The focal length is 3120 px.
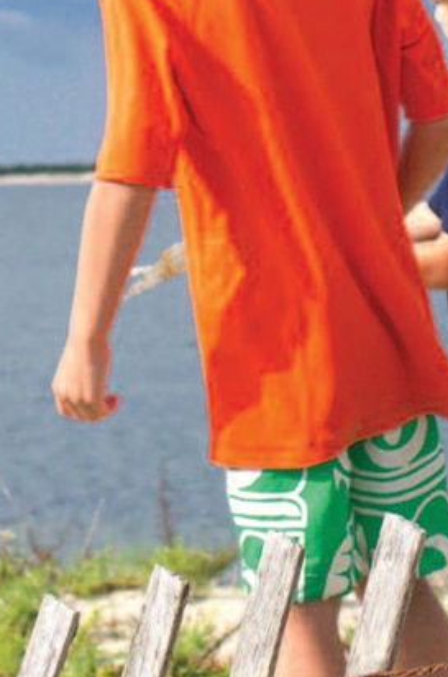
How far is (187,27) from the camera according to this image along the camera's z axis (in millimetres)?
4657

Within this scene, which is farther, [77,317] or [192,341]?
[192,341]

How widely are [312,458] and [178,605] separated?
69cm

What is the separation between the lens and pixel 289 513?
468 cm

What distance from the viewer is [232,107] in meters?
4.71

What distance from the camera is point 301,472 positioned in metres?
4.68

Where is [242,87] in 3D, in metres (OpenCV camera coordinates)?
(0.03, -0.38, 4.70)

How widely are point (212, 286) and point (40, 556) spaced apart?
232 inches

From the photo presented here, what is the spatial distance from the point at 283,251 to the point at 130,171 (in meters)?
0.27

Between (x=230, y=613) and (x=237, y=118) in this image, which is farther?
(x=230, y=613)

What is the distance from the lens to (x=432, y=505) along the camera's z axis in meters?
4.95

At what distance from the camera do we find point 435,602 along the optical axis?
4.98 meters

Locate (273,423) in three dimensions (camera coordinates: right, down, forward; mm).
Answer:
(74, 127, 4658)

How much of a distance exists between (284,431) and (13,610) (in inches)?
171

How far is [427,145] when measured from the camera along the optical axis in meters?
5.35

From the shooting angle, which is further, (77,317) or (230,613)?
(230,613)

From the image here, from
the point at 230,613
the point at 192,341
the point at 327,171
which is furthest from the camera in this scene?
the point at 192,341

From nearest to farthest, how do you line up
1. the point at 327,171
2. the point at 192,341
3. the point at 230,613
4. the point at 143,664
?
1. the point at 143,664
2. the point at 327,171
3. the point at 230,613
4. the point at 192,341

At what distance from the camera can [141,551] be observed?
1092cm

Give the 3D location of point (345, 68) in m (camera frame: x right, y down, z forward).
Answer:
(0.19, -0.42, 4.84)

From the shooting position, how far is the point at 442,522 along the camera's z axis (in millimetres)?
5018

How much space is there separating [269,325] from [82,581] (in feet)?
18.6

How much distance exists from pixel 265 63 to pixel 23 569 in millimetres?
5954
